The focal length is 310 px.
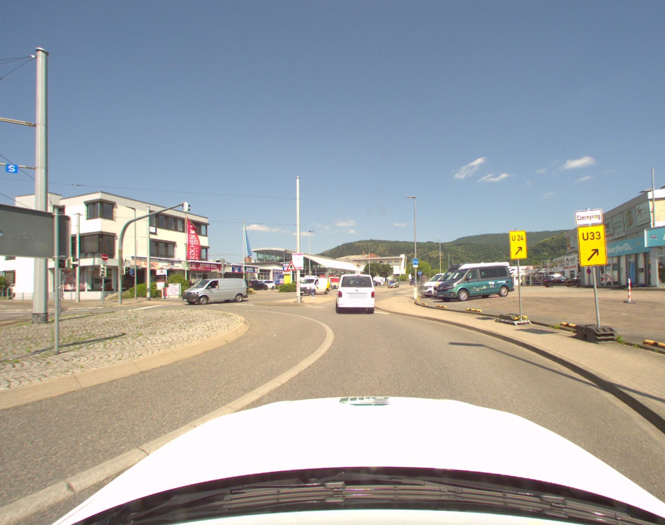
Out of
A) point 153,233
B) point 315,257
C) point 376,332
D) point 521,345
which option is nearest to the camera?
point 521,345

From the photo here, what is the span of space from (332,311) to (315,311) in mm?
962

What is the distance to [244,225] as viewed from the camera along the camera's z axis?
3459 cm

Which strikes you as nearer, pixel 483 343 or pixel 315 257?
pixel 483 343

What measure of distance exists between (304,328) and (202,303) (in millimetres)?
18207

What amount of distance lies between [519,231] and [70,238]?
11.4 m

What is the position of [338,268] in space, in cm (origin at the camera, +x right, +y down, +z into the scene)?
(202, 154, 7891)

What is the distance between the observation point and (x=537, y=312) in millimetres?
10568

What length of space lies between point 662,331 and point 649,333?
447 millimetres

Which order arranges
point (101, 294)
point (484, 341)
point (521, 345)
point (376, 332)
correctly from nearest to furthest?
point (521, 345) < point (484, 341) < point (376, 332) < point (101, 294)

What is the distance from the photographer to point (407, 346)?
22.8ft

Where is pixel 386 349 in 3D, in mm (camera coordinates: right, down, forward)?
(1243, 1942, 6680)

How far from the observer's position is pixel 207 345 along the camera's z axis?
22.4 feet

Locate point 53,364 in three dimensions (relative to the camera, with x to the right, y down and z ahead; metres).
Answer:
(-4.57, 1.68, 5.40)

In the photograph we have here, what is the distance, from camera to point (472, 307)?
539 inches

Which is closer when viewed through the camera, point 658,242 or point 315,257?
point 658,242

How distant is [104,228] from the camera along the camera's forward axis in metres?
35.7

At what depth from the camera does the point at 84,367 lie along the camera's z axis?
16.5 ft

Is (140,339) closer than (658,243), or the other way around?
(140,339)

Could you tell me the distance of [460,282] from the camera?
17073 millimetres

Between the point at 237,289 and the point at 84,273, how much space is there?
71.8ft

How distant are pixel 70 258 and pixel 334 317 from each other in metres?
8.78

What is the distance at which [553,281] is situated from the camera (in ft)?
128
